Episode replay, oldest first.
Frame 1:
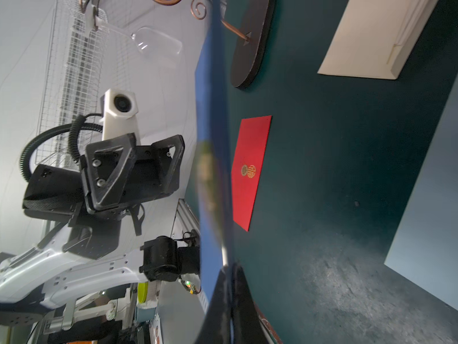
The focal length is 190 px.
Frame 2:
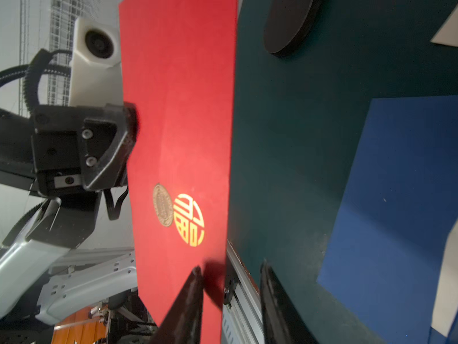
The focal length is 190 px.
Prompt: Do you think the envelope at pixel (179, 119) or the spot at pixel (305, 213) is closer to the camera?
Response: envelope at pixel (179, 119)

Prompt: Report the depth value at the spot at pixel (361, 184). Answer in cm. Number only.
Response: 22

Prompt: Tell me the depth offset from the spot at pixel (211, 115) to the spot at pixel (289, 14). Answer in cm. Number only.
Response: 24

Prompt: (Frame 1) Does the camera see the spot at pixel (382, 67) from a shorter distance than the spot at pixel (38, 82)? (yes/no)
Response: yes

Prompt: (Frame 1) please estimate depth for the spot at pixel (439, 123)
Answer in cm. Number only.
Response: 17

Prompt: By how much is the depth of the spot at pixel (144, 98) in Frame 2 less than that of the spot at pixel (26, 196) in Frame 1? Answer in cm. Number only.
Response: 10

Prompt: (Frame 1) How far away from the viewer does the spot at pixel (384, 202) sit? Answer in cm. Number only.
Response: 20

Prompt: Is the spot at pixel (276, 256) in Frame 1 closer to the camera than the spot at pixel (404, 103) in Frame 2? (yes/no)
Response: no

